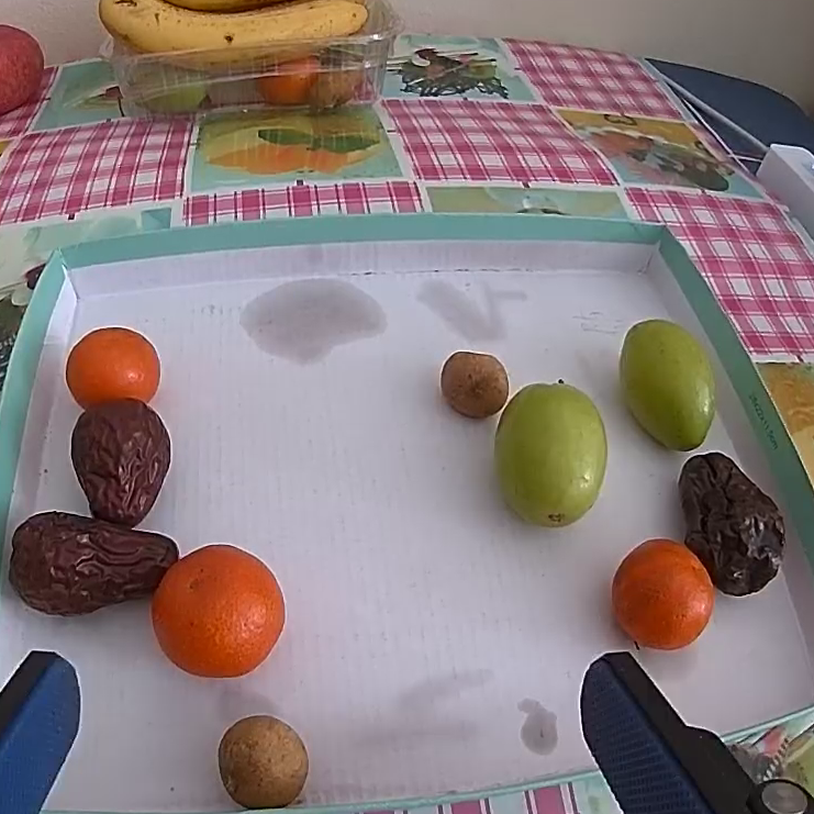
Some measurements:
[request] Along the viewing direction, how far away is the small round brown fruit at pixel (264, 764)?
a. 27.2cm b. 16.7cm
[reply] b
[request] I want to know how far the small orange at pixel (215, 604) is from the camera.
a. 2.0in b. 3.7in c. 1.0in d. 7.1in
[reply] d
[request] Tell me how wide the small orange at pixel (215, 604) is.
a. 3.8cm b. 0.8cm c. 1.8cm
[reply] a
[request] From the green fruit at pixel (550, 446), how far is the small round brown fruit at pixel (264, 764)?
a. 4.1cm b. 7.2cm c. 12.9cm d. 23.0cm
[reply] c
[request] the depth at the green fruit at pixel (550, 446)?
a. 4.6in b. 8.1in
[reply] b
